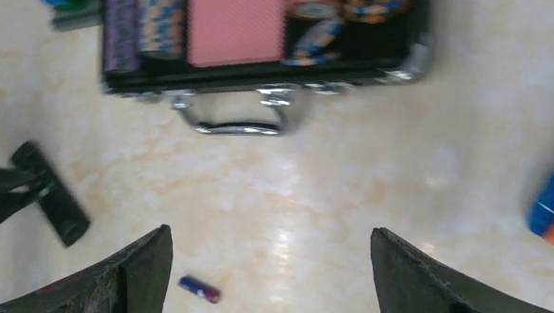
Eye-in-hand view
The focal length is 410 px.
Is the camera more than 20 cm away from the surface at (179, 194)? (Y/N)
Y

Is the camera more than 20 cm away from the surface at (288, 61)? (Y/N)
Y

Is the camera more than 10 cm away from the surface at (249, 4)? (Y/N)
Y

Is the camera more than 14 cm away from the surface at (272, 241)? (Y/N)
Y

